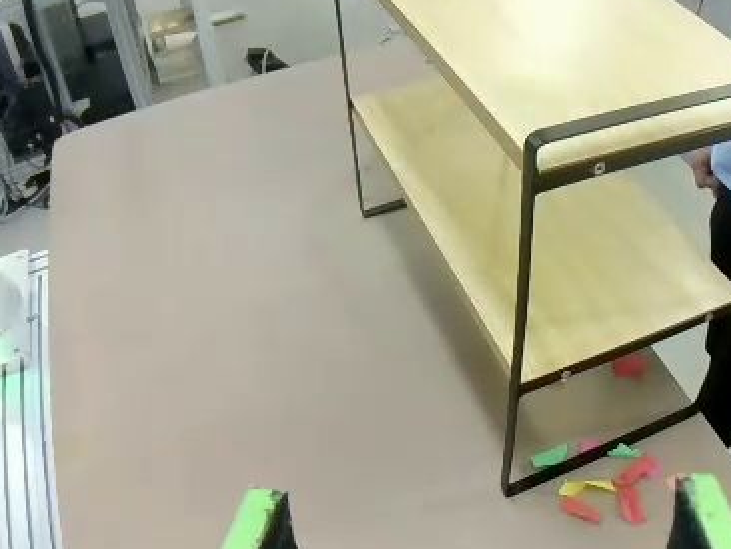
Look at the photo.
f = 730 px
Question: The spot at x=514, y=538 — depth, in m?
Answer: Approximately 0.55m.

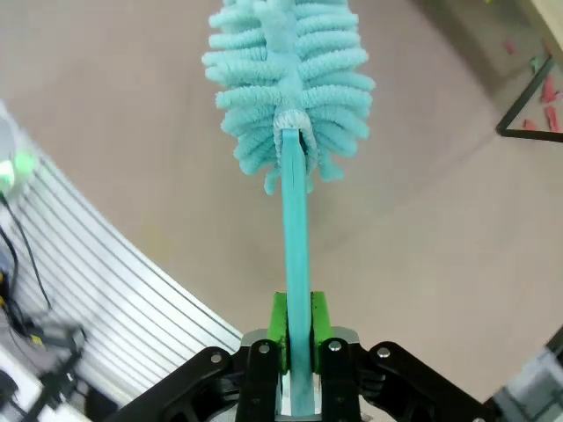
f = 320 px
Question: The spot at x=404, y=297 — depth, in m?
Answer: Approximately 0.34m.

